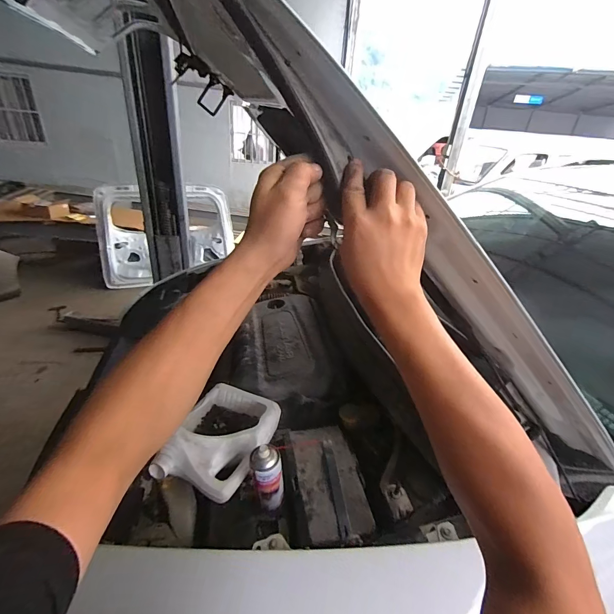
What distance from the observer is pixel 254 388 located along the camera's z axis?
1012mm

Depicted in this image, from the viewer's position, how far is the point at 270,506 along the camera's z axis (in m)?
0.723

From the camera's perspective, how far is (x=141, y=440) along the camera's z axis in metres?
0.297

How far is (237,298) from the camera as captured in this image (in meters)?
0.311

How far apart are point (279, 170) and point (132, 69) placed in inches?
93.40

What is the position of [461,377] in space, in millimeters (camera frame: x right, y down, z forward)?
(128, 58, 271)

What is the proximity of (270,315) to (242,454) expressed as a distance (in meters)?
0.669

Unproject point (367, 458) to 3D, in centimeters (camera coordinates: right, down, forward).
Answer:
(15.9, 39.7, 85.8)

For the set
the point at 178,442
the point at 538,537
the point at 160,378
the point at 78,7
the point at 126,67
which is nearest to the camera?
the point at 538,537

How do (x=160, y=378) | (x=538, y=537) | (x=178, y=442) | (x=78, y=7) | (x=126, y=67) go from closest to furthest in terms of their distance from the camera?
(x=538, y=537)
(x=160, y=378)
(x=178, y=442)
(x=78, y=7)
(x=126, y=67)

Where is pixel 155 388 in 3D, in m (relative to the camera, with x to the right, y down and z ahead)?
(-0.132, 0.071, 0.293)

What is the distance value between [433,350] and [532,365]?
26.5cm

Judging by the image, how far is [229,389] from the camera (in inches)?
38.00

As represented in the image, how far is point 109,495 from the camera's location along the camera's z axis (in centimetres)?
27.9

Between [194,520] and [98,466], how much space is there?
0.612 m

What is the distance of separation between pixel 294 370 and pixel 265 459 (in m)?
0.384

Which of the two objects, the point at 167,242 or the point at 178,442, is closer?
the point at 178,442

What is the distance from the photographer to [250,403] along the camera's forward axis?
3.117 ft

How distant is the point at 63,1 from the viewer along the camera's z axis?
2.605ft

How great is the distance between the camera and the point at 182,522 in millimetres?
739

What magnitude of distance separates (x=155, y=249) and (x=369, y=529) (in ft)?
7.481

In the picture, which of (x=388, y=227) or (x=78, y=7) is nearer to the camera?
(x=388, y=227)

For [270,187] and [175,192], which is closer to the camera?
[270,187]
